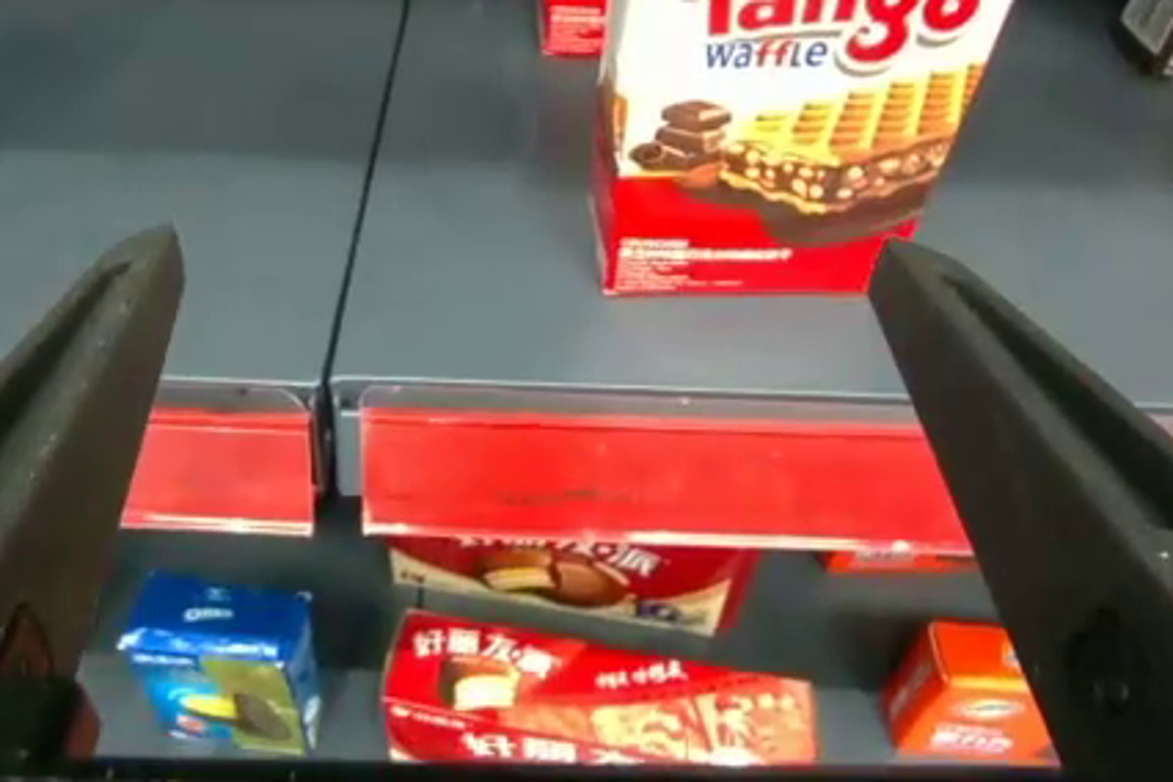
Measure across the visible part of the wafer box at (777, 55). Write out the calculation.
Physical size ≈ 10.3 cm
Opposite edges: (605, 54), (990, 58)
Size in pixels = sqrt((990 - 605)^2 + (58 - 54)^2) = 385 px
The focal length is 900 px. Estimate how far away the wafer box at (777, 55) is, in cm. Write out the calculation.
Depth = focal length * physical size / size in pixels = 900 * 10.3 / 385 = 24.1 cm
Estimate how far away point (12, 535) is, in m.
0.075
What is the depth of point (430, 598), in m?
0.626
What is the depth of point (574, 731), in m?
0.467
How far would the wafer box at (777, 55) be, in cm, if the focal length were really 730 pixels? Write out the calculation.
Depth = focal length * physical size / size in pixels = 730 * 10.3 / 385 = 19.5 cm
